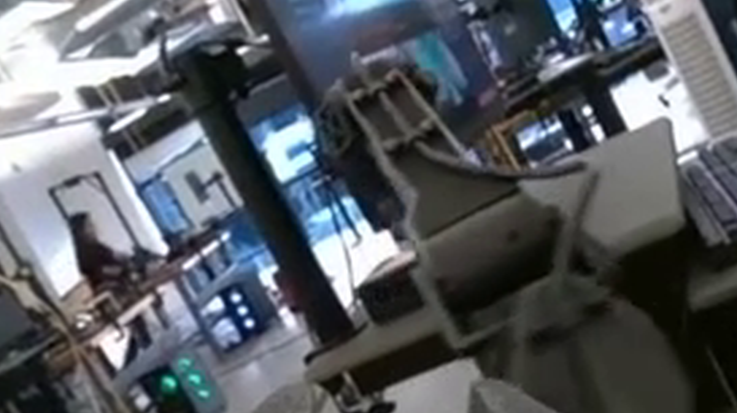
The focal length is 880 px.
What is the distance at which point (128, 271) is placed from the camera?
16.831 feet

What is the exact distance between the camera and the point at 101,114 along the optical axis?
5.391 meters

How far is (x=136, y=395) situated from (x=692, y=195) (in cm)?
402.9

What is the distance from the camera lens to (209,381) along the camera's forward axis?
4817 millimetres

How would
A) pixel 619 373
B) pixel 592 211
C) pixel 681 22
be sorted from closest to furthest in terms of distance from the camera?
pixel 619 373 < pixel 592 211 < pixel 681 22

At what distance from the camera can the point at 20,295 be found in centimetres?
428.8

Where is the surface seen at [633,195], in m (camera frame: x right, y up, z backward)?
(0.301, 0.010, -1.026)

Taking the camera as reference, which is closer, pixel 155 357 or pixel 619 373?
pixel 619 373

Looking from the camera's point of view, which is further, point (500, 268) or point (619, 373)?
point (500, 268)

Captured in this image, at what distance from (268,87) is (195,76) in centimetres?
11.7

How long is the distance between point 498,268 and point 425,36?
91.1cm

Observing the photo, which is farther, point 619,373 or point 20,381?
point 20,381

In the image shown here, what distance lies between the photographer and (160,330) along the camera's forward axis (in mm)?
5015

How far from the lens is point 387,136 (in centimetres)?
51.5

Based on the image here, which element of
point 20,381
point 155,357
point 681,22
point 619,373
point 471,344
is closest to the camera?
point 619,373

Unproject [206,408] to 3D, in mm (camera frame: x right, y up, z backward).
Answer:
(-895, -1116, -4690)

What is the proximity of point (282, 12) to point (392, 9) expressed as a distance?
32.5 centimetres

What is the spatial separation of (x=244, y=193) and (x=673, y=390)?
2.578ft

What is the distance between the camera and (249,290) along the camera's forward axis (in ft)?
17.520

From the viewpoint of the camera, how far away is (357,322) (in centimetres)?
106.4

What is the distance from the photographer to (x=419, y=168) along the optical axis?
19.05 inches

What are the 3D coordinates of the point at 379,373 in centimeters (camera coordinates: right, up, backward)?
(1.1, -18.9, -97.1)

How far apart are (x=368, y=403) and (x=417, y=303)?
0.136 metres
